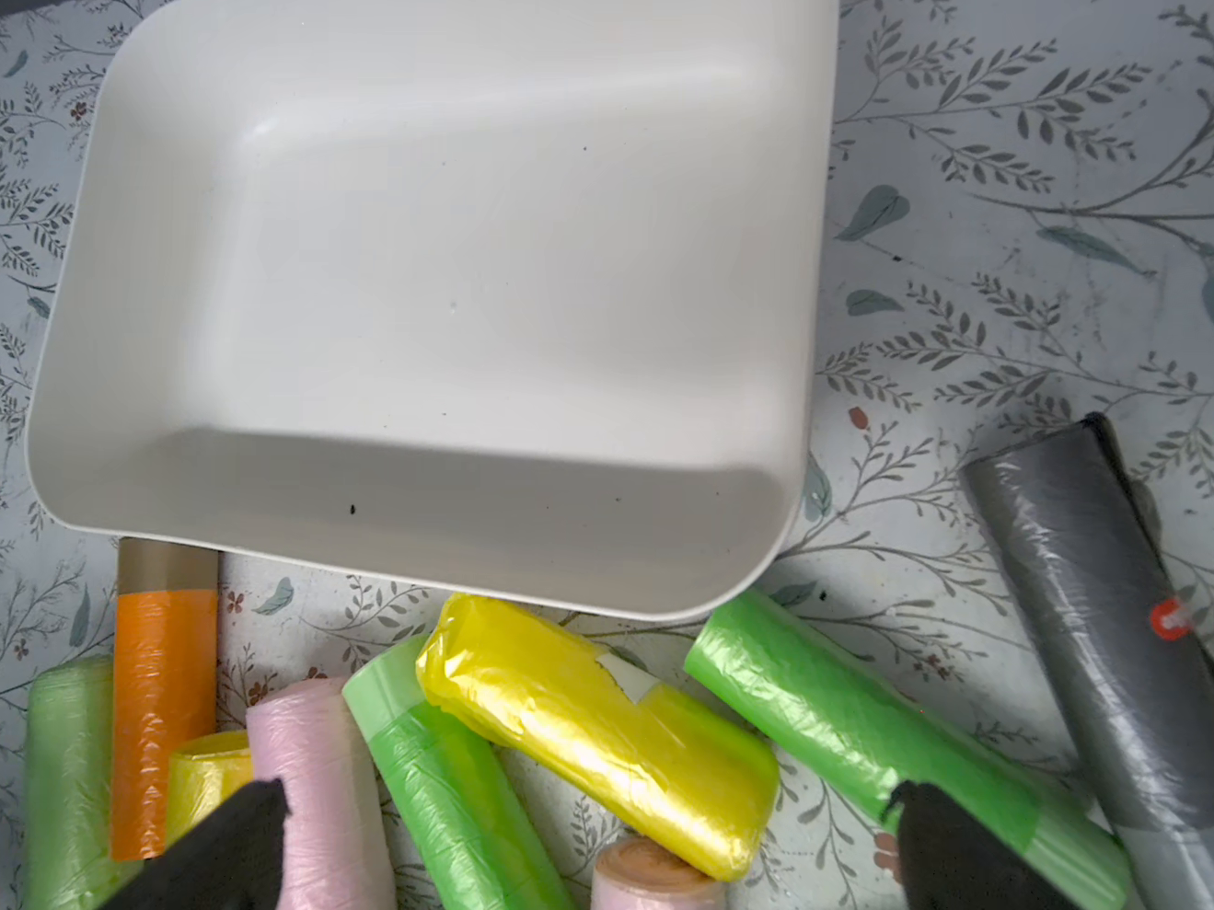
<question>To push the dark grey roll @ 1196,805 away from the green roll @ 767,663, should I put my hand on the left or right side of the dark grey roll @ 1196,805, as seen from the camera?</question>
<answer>left</answer>
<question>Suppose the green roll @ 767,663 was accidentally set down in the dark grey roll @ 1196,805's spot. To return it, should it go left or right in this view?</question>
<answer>left</answer>
